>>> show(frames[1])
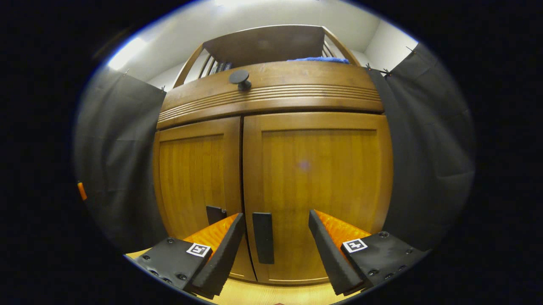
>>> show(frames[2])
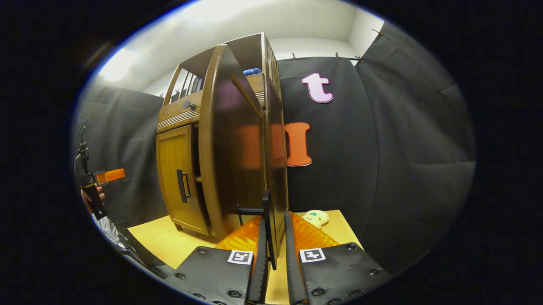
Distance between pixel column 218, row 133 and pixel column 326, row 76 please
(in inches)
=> Roughly 43.2 inches
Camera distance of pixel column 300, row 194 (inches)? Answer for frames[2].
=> Roughly 34.5 inches
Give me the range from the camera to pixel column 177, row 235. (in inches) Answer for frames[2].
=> Roughly 18.3 inches
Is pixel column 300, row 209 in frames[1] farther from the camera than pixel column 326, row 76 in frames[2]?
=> No
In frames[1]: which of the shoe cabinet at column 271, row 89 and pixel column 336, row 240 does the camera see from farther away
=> The shoe cabinet at column 271, row 89
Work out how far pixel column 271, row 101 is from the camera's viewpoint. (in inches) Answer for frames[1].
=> Roughly 9.3 inches
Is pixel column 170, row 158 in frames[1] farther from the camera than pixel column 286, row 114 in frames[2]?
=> No
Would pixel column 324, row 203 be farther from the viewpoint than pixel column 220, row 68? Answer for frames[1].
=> No
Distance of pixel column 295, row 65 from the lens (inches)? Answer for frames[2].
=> Roughly 35.0 inches
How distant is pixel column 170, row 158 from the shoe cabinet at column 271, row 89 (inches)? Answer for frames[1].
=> Roughly 11.7 inches
